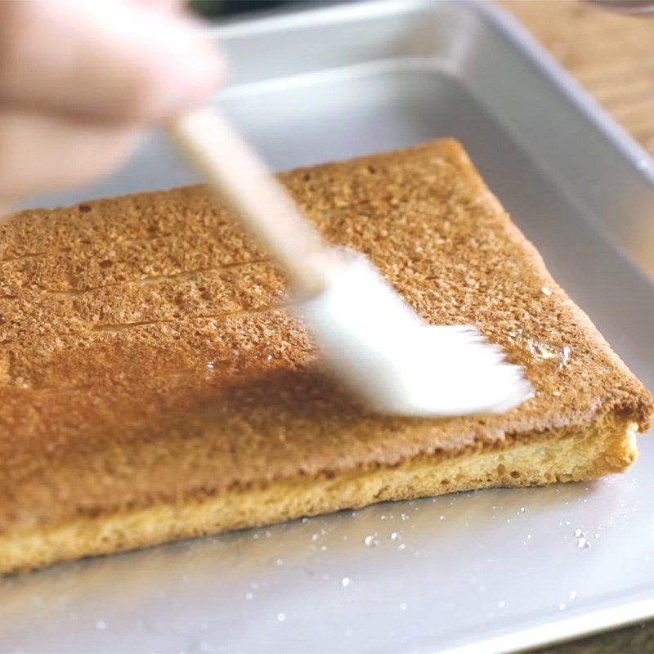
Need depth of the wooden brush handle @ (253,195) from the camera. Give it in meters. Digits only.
0.388
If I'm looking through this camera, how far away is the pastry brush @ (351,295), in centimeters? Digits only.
41.9
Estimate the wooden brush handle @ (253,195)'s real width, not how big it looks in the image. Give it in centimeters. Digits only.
1.4
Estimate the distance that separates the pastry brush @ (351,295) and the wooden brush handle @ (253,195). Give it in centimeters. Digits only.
4.8
